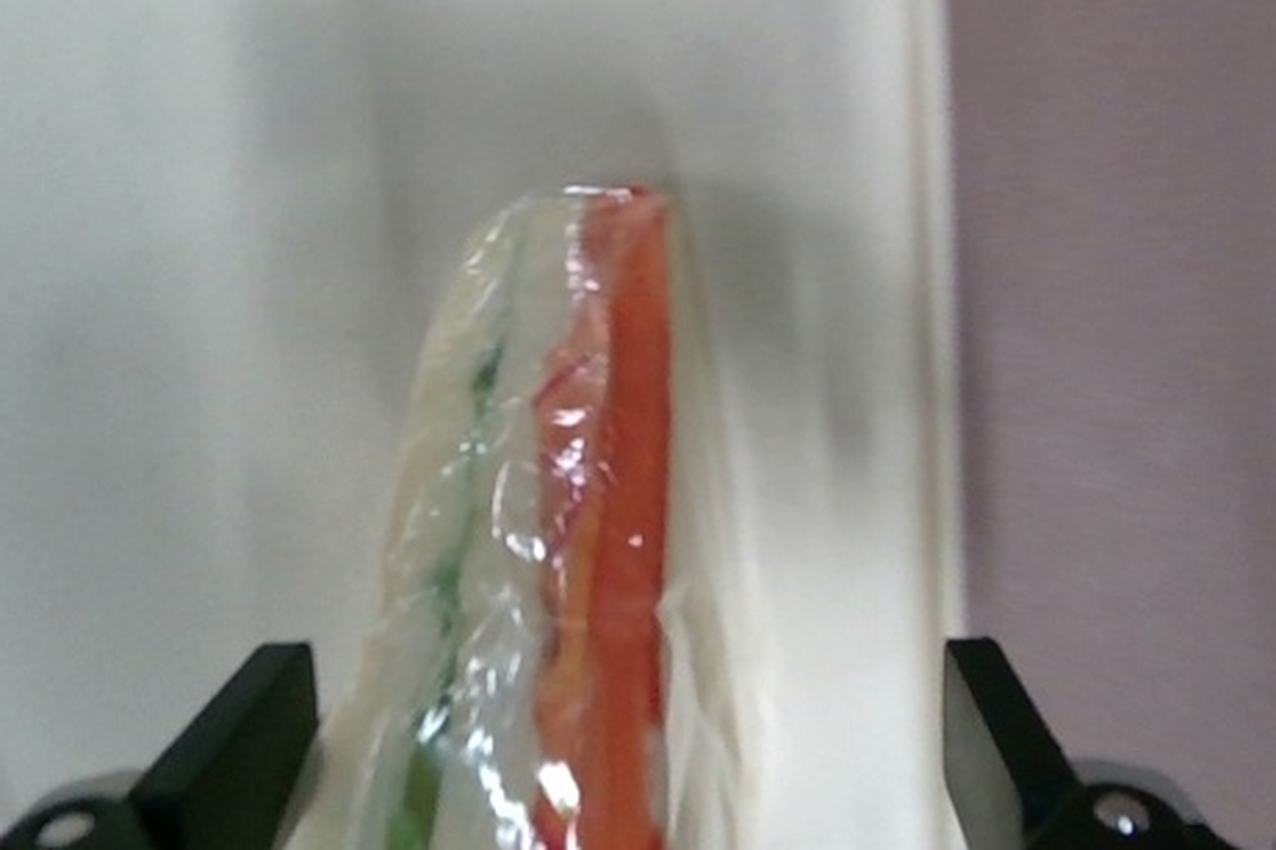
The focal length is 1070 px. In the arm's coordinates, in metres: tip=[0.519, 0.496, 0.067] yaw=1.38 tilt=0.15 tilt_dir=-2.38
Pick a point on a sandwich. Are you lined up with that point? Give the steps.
Sandwich: pixel (571, 557)
Where the gripper would land: (640, 650)
Gap right in the picture: about -0.006 m
Gap up in the picture: about 0.017 m
Picture right, in the arm's axes = (cos(yaw), sin(yaw)) = (cos(1.38), sin(1.38)) = (0.190, 0.982)
Picture up, in the arm's axes = (-sin(yaw), cos(yaw)) = (-0.982, 0.190)
Move = gap right * picture right + gap up * picture up = -0.006 * (0.190, 0.982) + 0.017 * (-0.982, 0.190) = (-0.018, -0.003) m
New position = tip + move = (0.519, 0.496) + (-0.018, -0.003) = (0.501, 0.493) m
Length of the move = sqrt((-0.018)^2 + (-0.003)^2) = 0.018 m
Lined up (within 0.02 m)? 0.018 < 0.02, so yes
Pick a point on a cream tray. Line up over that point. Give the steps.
Cream tray: pixel (84, 34)
Where the gripper would land: (640, 650)
Gap right in the picture: about -0.137 m
Gap up in the picture: about 0.109 m
Picture right, in the arm's axes = (cos(yaw), sin(yaw)) = (cos(1.38), sin(1.38)) = (0.190, 0.982)
Picture up, in the arm's axes = (-sin(yaw), cos(yaw)) = (-0.982, 0.190)
Move = gap right * picture right + gap up * picture up = -0.137 * (0.190, 0.982) + 0.109 * (-0.982, 0.190) = (-0.133, -0.114) m
New position = tip + move = (0.519, 0.496) + (-0.133, -0.114) = (0.386, 0.382) m
Length of the move = sqrt((-0.133)^2 + (-0.114)^2) = 0.175 m
Lined up already (within 0.02 m)? 0.175 >= 0.02, so no
